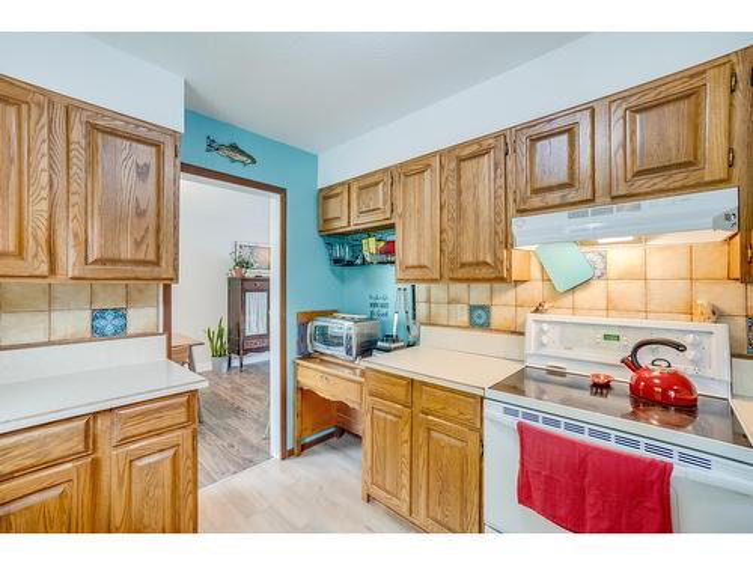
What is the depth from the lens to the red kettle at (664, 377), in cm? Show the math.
Edge pixels: (628, 387), (696, 388)
True size parallel to the image plane ≈ 25.0 cm
Size in the image = √((696 - 628)² + (388 - 387)²) = 68 px
Focal length ≈ 340 px
Depth = focal length · true size / size in the image = 340 · 25.0 / 68 = 125.0 cm
